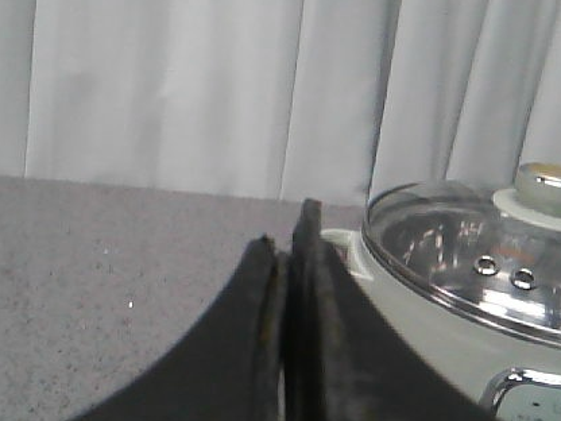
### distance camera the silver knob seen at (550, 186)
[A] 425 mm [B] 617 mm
[A]

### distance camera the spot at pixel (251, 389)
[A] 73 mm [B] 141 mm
[A]

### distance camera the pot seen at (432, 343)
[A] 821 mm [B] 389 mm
[B]

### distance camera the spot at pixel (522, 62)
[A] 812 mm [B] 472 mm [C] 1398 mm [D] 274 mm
[A]

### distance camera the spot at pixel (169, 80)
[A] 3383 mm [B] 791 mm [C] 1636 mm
[B]

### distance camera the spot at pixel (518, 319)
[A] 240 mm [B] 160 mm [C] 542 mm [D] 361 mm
[D]

